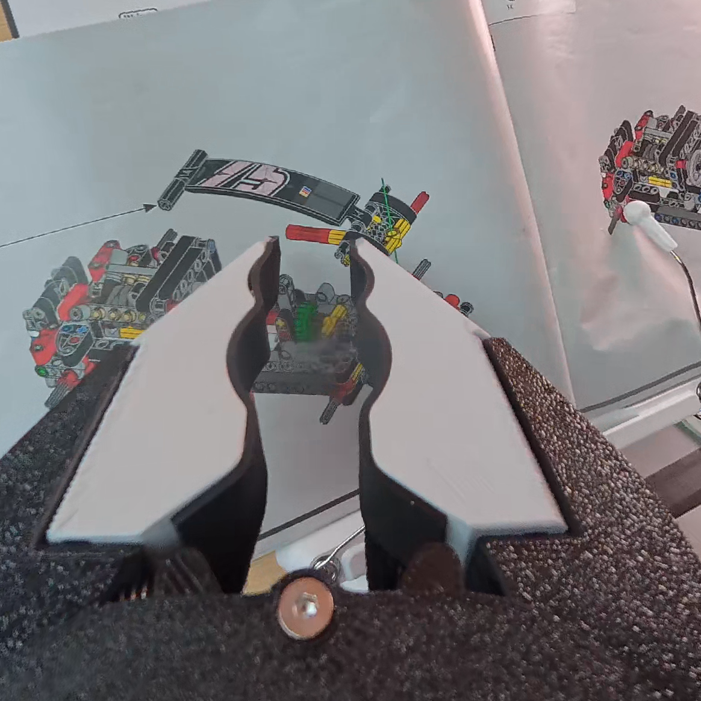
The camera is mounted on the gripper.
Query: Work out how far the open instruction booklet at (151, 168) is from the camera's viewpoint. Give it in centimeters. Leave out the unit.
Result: 15.2
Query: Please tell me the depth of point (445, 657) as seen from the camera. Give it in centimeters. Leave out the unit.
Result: 5.2
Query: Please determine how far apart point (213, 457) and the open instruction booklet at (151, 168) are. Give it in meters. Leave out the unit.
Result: 0.119
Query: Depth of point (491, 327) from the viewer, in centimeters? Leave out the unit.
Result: 19.4
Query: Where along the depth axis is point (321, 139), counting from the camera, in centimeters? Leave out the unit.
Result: 16.2
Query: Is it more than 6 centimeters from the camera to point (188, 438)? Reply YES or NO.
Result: YES
